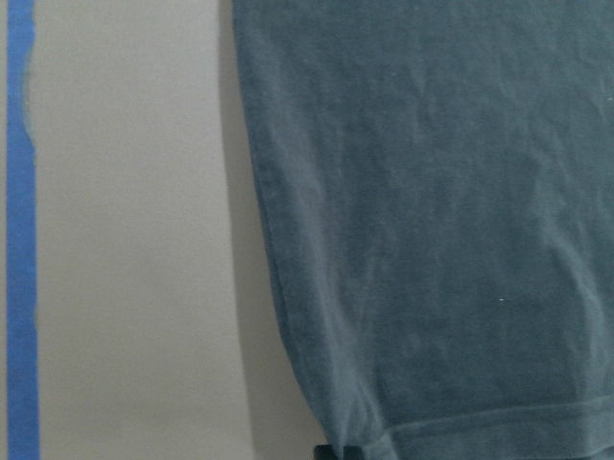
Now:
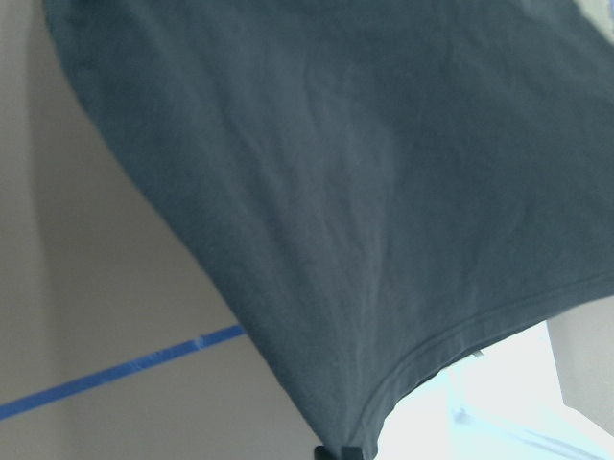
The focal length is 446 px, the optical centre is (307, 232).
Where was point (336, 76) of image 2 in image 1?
out of view
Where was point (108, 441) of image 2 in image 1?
out of view
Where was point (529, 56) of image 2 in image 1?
out of view
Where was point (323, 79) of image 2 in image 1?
out of view
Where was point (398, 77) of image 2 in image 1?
out of view
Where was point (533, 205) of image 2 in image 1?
out of view
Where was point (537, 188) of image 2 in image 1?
out of view
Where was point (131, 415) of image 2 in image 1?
out of view
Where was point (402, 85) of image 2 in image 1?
out of view
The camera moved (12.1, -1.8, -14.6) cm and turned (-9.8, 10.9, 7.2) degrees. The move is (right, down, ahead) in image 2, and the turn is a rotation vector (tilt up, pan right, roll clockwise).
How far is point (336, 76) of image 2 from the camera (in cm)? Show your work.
Same point in image 1: out of view, so can't triangulate
Depth ≈ 37.0 cm
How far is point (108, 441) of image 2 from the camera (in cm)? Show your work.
Same point in image 1: out of view, so can't triangulate
Depth ≈ 32.7 cm
